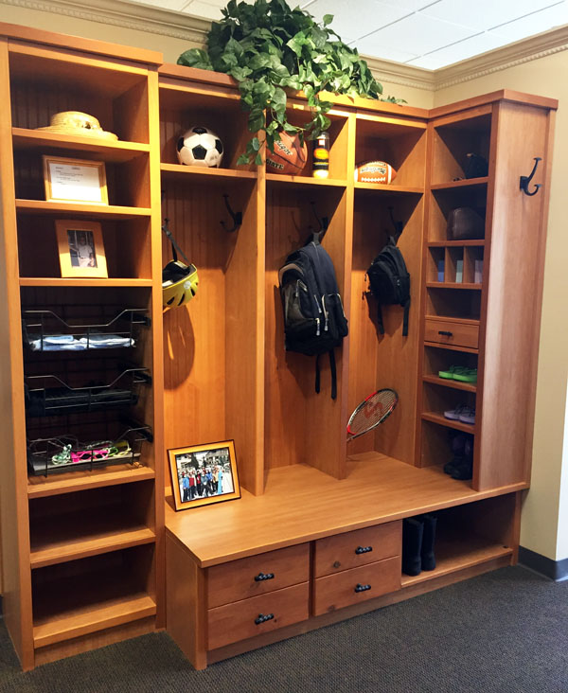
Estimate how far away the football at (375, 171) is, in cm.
318.8
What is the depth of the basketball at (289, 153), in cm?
286.3
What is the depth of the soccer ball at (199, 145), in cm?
267.8
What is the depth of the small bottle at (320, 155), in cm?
298.6
